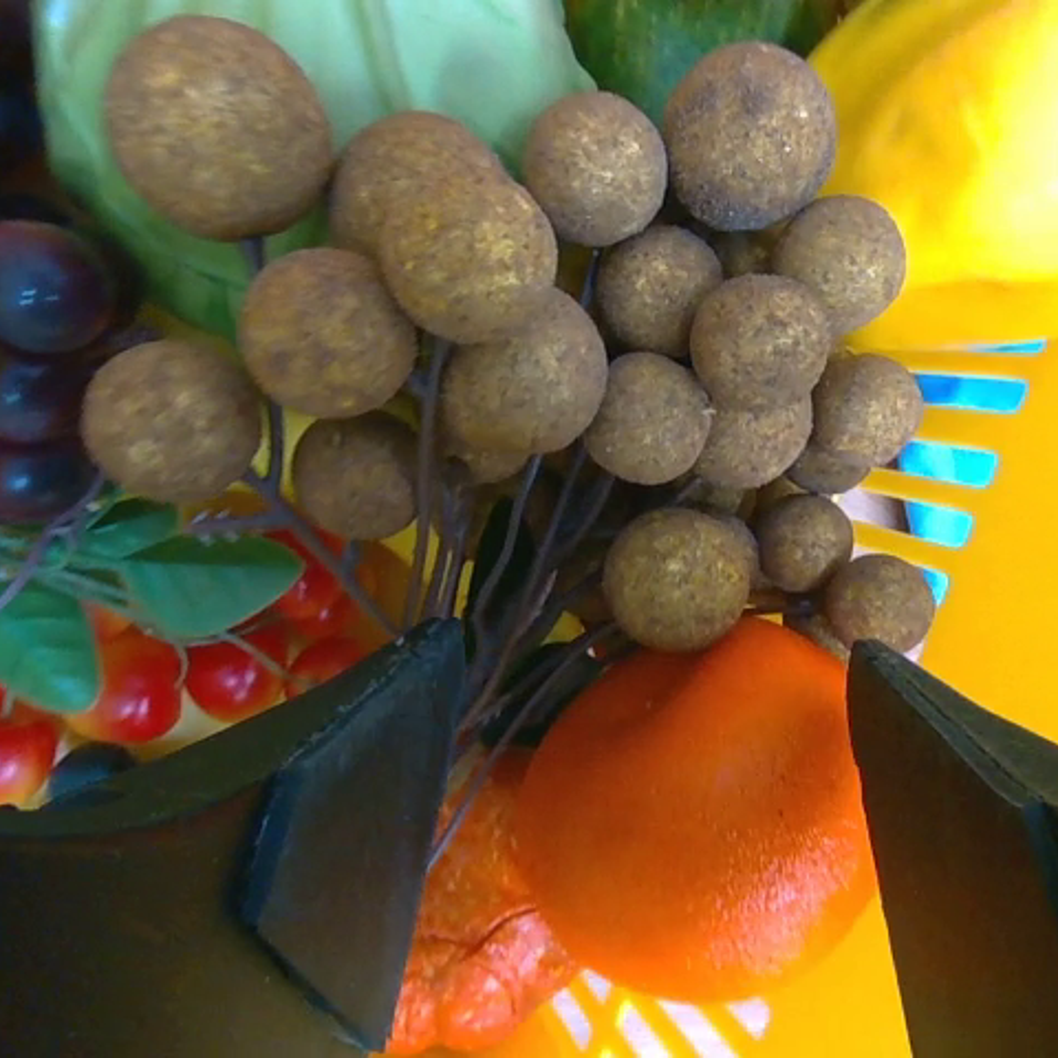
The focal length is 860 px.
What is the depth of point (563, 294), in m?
0.126
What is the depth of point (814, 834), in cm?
13.7
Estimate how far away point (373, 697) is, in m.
0.104
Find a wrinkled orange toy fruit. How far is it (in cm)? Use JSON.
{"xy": [693, 847], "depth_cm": 13.9}
